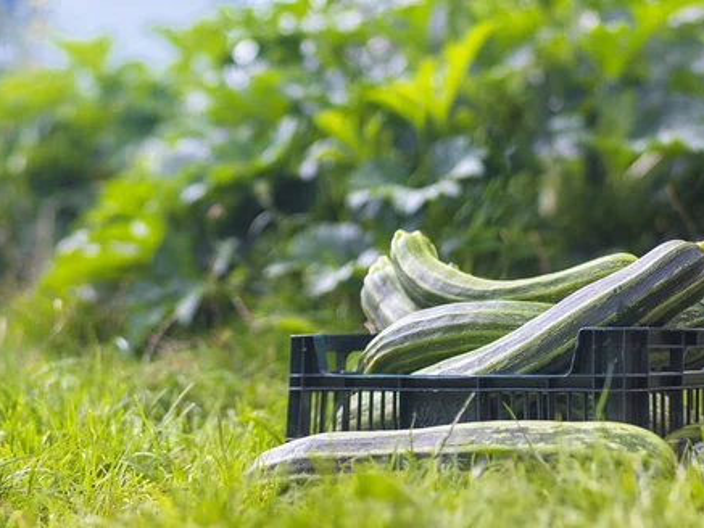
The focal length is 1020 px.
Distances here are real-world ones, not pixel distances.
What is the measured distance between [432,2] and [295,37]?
3.09 ft

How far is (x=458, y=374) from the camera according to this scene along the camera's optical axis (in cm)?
219

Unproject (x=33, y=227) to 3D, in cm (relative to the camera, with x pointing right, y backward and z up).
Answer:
(-234, -761, 27)

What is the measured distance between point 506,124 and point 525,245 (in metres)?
0.85

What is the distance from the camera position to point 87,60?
25.2ft

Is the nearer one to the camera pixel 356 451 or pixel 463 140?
pixel 356 451

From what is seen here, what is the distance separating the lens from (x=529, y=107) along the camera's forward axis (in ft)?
16.5

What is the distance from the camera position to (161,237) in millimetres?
5345

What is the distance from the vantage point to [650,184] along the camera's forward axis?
483cm

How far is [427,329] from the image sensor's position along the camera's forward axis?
2334 millimetres

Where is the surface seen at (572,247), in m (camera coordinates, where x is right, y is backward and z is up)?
(1.04, -4.77, 0.08)

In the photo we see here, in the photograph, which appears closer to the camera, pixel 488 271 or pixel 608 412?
pixel 608 412

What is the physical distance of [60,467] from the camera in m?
2.42

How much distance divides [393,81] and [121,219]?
2.01 metres

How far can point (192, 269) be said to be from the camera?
5.23 metres

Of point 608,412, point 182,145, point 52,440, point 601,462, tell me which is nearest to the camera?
point 601,462

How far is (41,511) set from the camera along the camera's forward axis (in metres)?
2.20

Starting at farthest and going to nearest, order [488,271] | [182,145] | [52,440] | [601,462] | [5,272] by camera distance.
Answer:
1. [5,272]
2. [182,145]
3. [488,271]
4. [52,440]
5. [601,462]

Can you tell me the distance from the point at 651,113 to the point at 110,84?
443cm

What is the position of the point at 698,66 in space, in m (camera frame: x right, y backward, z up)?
(1.75, -5.06, 1.00)

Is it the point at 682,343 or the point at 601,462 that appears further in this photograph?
the point at 682,343

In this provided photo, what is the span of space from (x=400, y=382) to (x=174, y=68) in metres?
5.01

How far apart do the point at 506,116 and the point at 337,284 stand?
129cm
